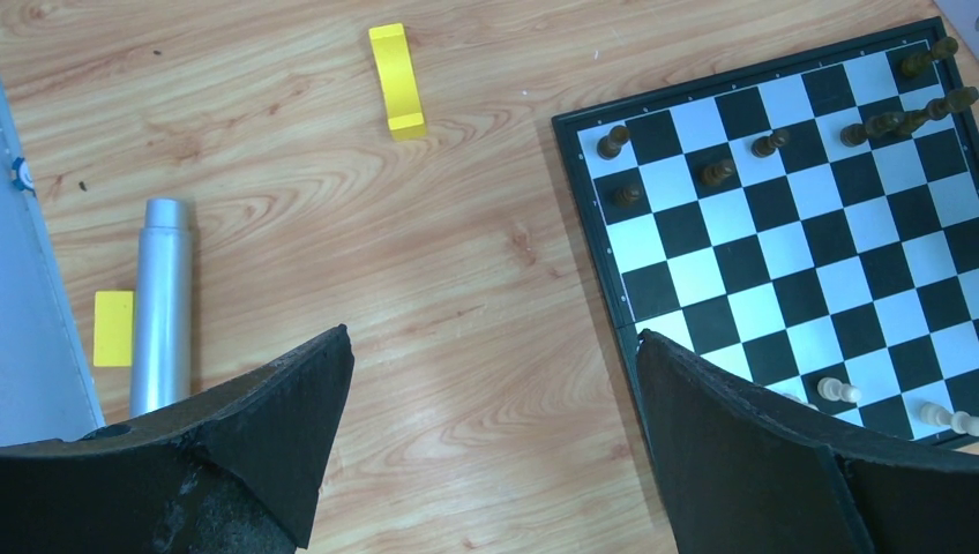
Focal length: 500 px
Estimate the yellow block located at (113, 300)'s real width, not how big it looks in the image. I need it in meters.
Around 0.025 m

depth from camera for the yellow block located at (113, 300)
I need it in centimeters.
Around 32.9 cm

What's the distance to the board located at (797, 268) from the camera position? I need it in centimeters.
Around 36.4 cm

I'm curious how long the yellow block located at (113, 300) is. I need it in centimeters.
Around 5.0 cm

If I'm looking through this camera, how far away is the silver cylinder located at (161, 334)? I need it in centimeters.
Around 32.4 cm

